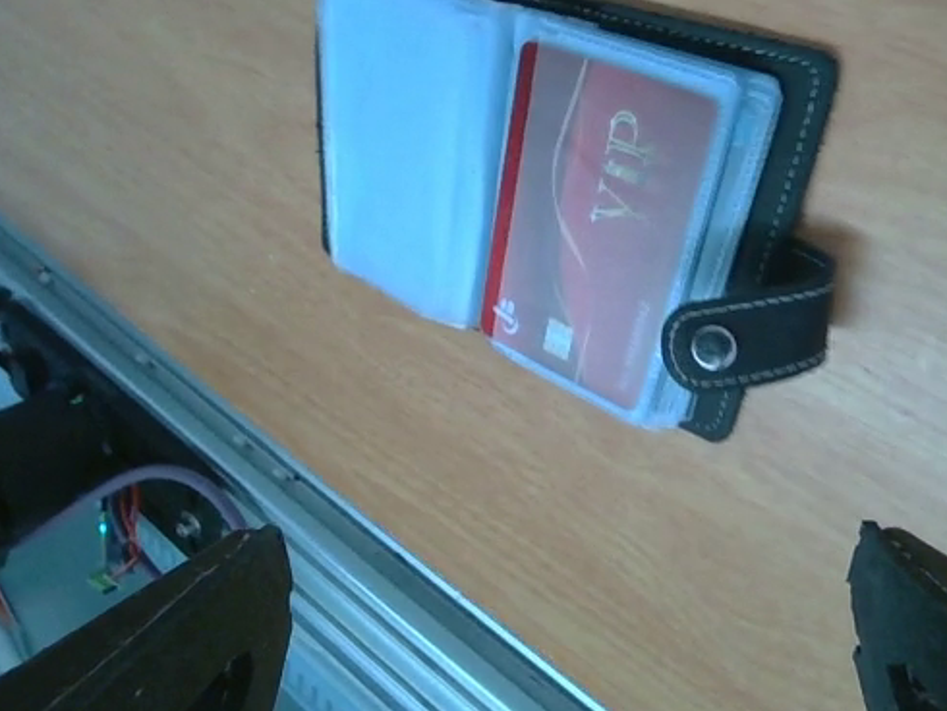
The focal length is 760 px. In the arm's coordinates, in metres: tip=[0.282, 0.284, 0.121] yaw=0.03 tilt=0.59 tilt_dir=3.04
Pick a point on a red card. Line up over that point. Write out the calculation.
Red card: pixel (609, 219)
Where the gripper would land: (798, 331)
Gap right in the image: about -0.051 m
Gap up in the image: about 0.017 m
Image right, in the arm's axes = (cos(yaw), sin(yaw)) = (cos(0.03), sin(0.03)) = (1.000, 0.030)
Image up, in the arm's axes = (-sin(yaw), cos(yaw)) = (-0.030, 1.000)
Move = gap right * image right + gap up * image up = -0.051 * (1.000, 0.030) + 0.017 * (-0.030, 1.000) = (-0.052, 0.015) m
New position = tip + move = (0.282, 0.284) + (-0.052, 0.015) = (0.230, 0.299) m
Length of the move = sqrt((-0.052)^2 + 0.015^2) = 0.054 m
Lined up before the move (within 0.02 m)? 0.054 >= 0.02, so no
